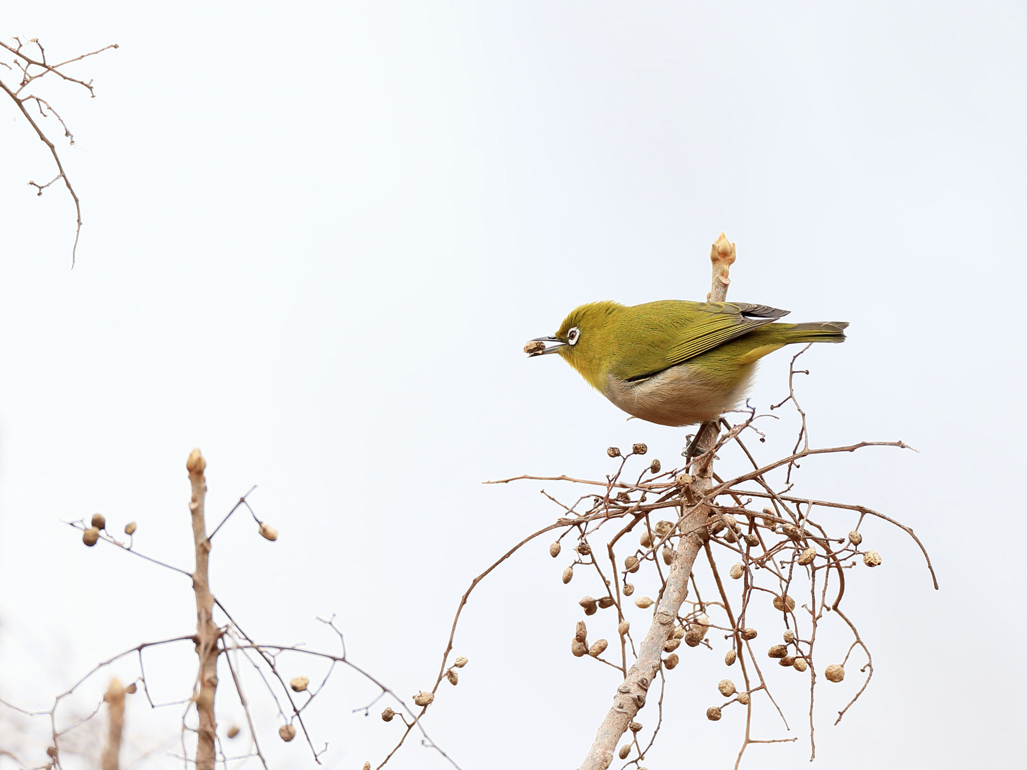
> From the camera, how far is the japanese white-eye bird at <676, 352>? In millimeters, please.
488 millimeters or so.
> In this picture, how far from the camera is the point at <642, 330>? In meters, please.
Depth: 0.503 meters.
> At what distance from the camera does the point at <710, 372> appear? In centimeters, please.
I'd say 48.0 centimeters.
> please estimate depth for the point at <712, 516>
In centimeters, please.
39.6 centimeters.
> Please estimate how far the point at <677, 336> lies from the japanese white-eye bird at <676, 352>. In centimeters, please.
About 0.8 centimeters, straight-line.
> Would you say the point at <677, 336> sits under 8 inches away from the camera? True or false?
false
